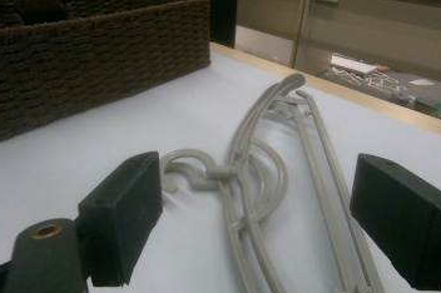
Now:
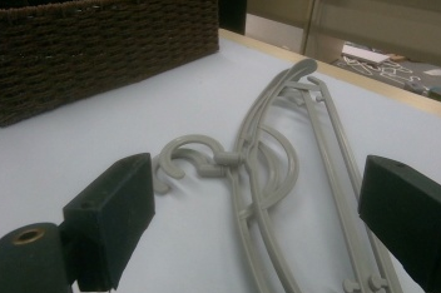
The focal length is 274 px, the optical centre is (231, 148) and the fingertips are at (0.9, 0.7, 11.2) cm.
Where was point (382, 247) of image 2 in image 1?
[368, 256]
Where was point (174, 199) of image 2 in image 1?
[168, 213]
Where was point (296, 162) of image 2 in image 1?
[285, 174]
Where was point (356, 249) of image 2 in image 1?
[343, 259]
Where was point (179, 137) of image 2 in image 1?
[173, 151]
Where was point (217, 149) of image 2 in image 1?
[209, 163]
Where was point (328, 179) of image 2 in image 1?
[316, 190]
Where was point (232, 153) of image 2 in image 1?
[224, 167]
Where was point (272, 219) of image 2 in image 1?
[263, 231]
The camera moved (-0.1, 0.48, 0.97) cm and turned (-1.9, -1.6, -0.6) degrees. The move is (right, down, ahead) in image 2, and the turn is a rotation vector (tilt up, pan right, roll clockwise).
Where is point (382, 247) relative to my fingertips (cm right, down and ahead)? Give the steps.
Match in image 1: (368, 256)
Lens distortion: small
Without the rotation = (368, 256) rotated by (1.9, 1.6, 0.6) degrees = (375, 249)
Shift in x = 375 − 382 = -7 px, too small to triangulate
Depth by eye ≈ 20.9 cm
Right of the camera ≈ 11.7 cm
Down from the camera ≈ 7.6 cm
From the fingertips = (right, down, depth) − fingertips = (11.7, 7.6, 20.9) − (0.9, 0.7, 11.2) = (10.8, 6.9, 9.7) cm
Between the fingers? no
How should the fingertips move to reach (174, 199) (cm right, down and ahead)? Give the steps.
Match in image 1: (168, 213)
Lens distortion: small
Without the rotation = (168, 213) rotated by (1.9, 1.6, 0.6) degrees = (176, 203)
Shift in y = 203 − 199 = 4 px, too small to triangulate
Depth by eye ≈ 25.6 cm
Right of the camera = (x − centre x) × depth / focal length = (174 − 231) × 25.6 / 274 = -5.3 cm
Down from the camera = (y − centre y) × depth / focal length = (199 − 148) × 25.6 / 274 = 4.8 cm
From the fingertips = (right, down, depth) − fingertips = (-5.3, 4.8, 25.6) − (0.9, 0.7, 11.2) = (-6.2, 4.1, 14.4) cm
Between the fingers? no
